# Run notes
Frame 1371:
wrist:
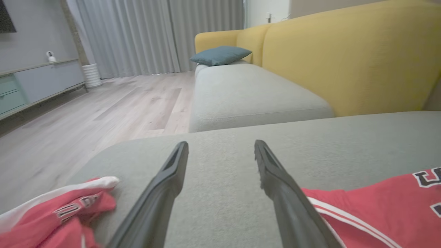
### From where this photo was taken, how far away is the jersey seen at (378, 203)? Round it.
Maybe 0.2 m.

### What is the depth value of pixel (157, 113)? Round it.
Close to 1.6 m.

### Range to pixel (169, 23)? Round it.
Somewhere near 3.1 m.

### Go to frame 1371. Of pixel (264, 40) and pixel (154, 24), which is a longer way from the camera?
Farther: pixel (154, 24)

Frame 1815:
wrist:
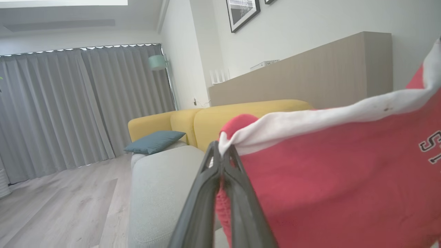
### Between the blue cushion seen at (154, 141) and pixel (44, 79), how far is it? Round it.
Roughly 2.7 m in a straight line.

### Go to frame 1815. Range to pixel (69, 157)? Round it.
It's 3.0 m away.

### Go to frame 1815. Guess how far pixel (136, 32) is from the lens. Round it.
Somewhere near 3.3 m.

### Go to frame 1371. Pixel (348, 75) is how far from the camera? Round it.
Its depth is about 0.6 m.

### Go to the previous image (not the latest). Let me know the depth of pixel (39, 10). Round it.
Roughly 2.1 m from the viewpoint.

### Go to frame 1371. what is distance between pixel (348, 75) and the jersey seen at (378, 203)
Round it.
~0.6 m

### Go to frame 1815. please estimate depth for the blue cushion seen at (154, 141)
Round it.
Estimated at 1.7 m.

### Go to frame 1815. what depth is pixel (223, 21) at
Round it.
Maybe 1.8 m.

